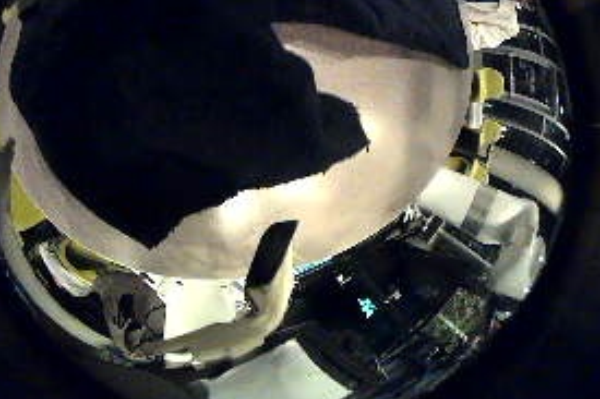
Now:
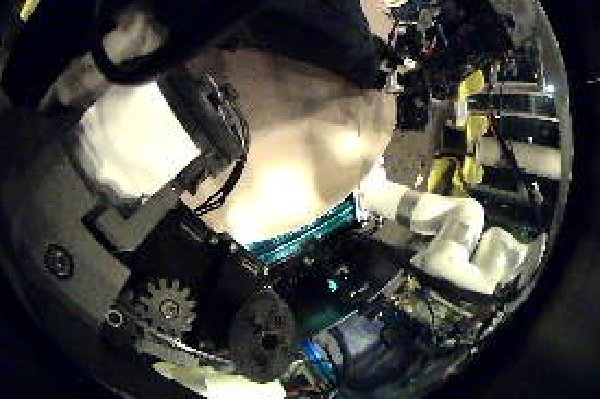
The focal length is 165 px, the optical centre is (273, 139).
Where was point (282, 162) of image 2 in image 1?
[370, 101]
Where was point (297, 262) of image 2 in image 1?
[324, 278]
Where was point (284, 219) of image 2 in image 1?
[344, 231]
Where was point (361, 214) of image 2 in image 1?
[410, 212]
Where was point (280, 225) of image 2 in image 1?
[332, 244]
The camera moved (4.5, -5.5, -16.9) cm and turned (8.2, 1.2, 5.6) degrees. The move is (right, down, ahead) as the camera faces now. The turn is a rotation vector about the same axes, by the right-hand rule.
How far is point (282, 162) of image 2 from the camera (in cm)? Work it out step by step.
Match in image 1: (370, 101)
Lens distortion: too large to triangulate
Depth: about 27.2 cm
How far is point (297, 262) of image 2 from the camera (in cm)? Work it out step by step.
Match in image 1: (324, 278)
Lens distortion: too large to triangulate
Depth: about 35.8 cm
